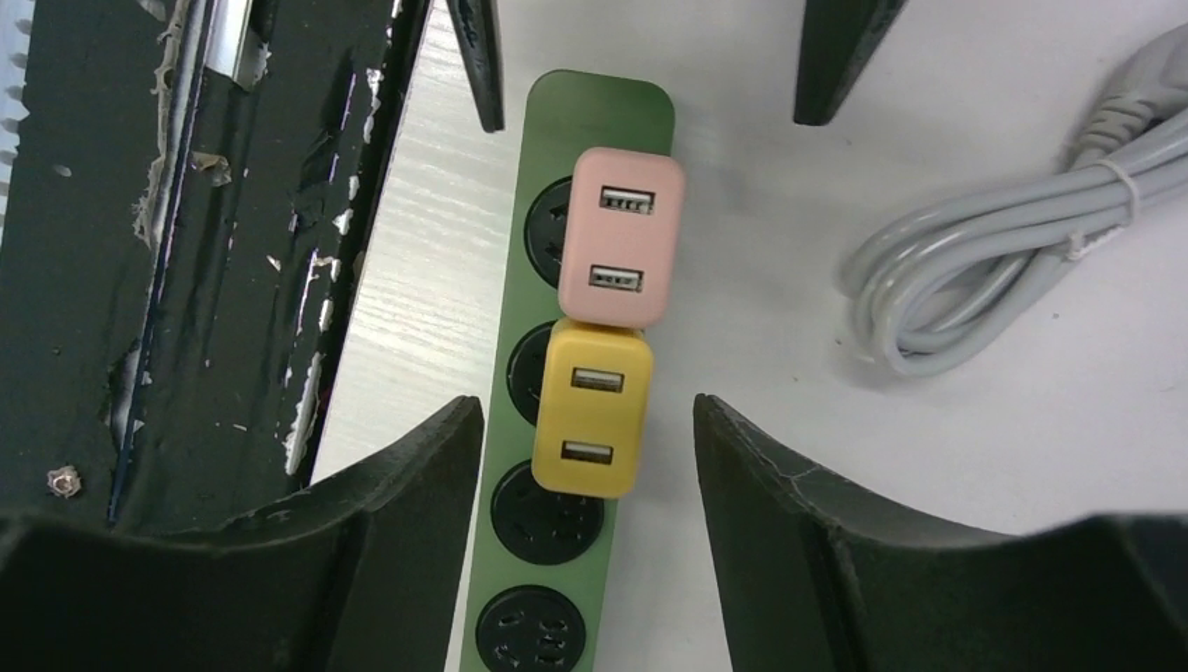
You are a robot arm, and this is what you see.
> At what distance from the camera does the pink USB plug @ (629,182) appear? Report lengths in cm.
13.6
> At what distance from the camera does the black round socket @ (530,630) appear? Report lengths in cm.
20.1
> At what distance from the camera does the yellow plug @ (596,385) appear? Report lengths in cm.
14.5
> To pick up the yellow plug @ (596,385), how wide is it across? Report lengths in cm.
2.5
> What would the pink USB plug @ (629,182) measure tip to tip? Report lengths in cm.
4.0
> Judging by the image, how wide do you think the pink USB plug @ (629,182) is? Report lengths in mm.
25
